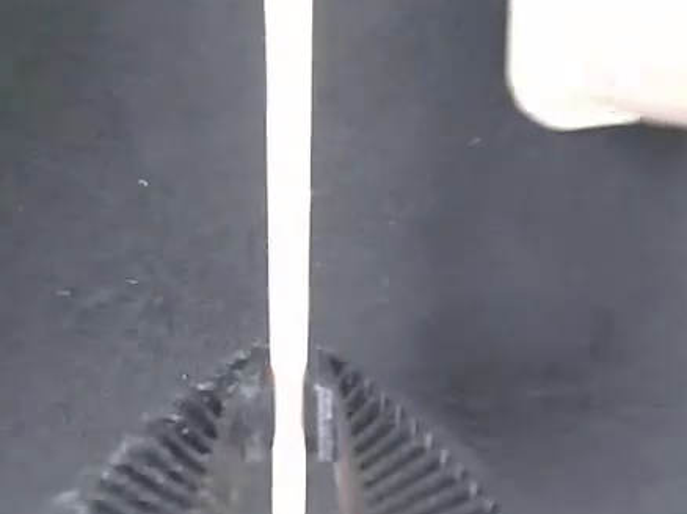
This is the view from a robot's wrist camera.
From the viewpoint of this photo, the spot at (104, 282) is 20 cm away.
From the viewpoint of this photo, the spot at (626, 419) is 24 cm away.
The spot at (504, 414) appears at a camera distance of 23 cm.
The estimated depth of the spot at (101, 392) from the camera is 21 cm.
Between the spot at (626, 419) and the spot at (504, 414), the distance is 4 cm.
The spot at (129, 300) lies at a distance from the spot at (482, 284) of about 10 cm.
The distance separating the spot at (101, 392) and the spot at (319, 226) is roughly 8 cm.
